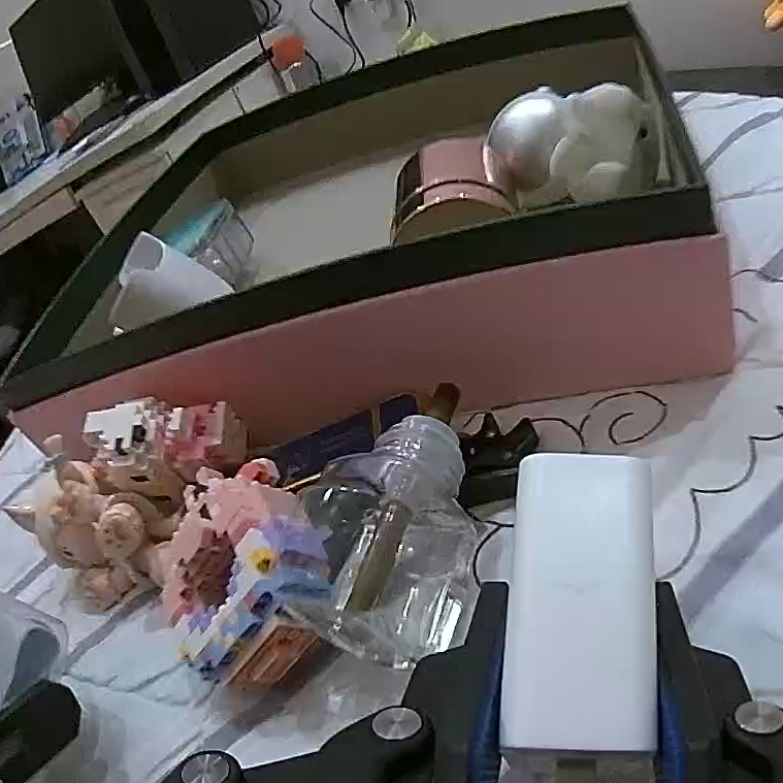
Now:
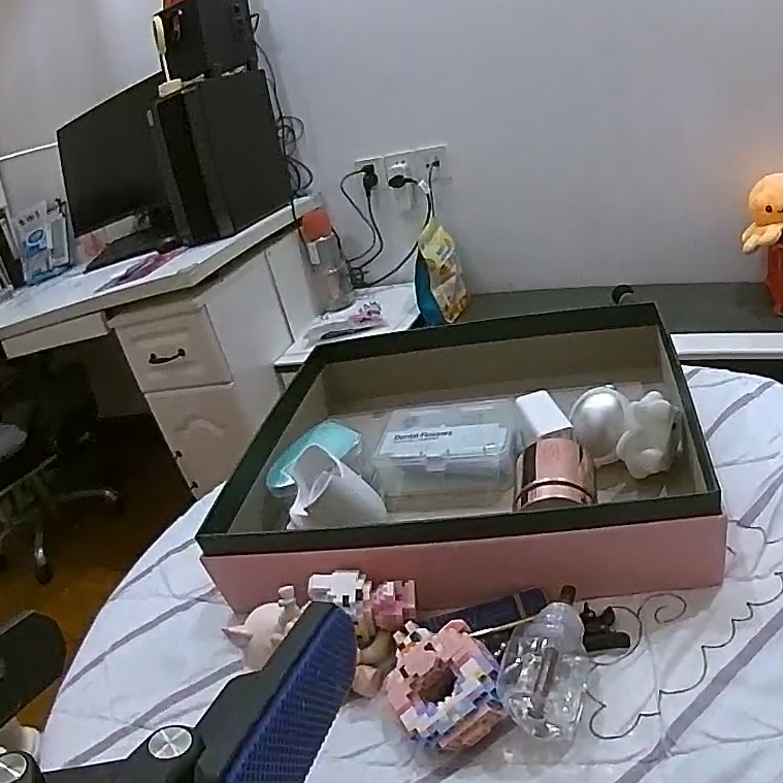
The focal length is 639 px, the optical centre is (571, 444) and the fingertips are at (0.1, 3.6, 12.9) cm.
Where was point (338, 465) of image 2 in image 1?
[165, 256]
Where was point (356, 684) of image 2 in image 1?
[155, 572]
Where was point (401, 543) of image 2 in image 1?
[209, 339]
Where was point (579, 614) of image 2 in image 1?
[462, 435]
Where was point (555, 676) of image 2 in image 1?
[401, 556]
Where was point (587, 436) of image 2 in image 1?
[509, 162]
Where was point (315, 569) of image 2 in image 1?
[100, 404]
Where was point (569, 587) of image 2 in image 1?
[449, 387]
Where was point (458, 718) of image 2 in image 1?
[234, 638]
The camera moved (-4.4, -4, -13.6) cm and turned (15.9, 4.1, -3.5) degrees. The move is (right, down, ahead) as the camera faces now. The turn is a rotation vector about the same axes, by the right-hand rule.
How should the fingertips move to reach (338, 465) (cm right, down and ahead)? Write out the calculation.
Match in image 1: (165, 256)
Lens distortion: too large to triangulate
Depth ≈ 34.9 cm
Right of the camera ≈ -13.4 cm
Down from the camera ≈ 1.2 cm
From the fingertips = (right, down, depth) - fingertips = (-13.4, 1.2, 34.9) - (0.1, 3.6, 12.9) = (-13.5, -2.4, 22.0) cm
Between the fingers? no
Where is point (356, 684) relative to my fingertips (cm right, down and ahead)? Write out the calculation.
Match in image 1: (155, 572)
Lens distortion: too large to triangulate
Depth ≈ 27.6 cm
Right of the camera ≈ -10.2 cm
Down from the camera ≈ 11.4 cm
From the fingertips = (right, down, depth) - fingertips = (-10.2, 11.4, 27.6) - (0.1, 3.6, 12.9) = (-10.3, 7.8, 14.7) cm
Between the fingers? no
